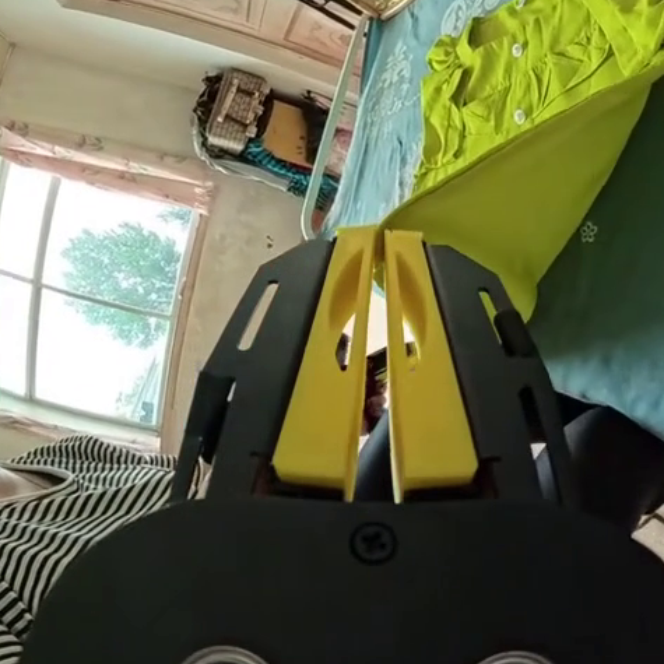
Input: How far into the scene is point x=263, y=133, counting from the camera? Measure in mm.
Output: 2878 mm
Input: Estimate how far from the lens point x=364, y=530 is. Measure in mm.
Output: 55 mm
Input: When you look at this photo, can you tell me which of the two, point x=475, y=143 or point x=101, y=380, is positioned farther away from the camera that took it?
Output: point x=101, y=380
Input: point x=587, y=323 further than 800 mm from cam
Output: nope
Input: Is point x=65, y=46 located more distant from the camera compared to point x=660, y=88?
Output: yep
